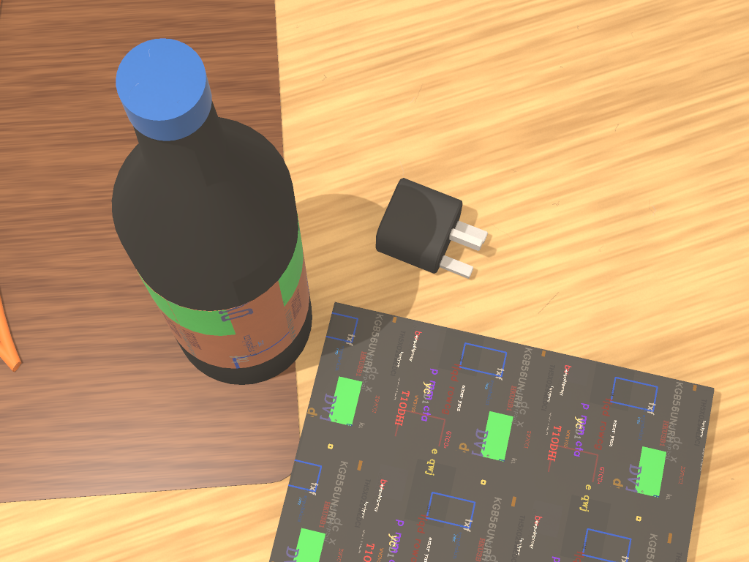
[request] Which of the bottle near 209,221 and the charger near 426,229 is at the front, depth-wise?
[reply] The closer one is the bottle.
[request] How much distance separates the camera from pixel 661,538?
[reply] Somewhere near 0.672 m.
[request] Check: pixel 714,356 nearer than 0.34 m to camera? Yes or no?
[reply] No.
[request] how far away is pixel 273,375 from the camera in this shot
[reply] Roughly 0.708 m.
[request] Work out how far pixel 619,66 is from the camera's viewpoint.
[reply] About 0.769 m.
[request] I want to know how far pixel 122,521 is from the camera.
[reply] Its depth is about 0.691 m.
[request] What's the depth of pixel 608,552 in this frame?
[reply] 0.670 m, roughly.
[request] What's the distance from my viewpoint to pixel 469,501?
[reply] Roughly 0.677 m.
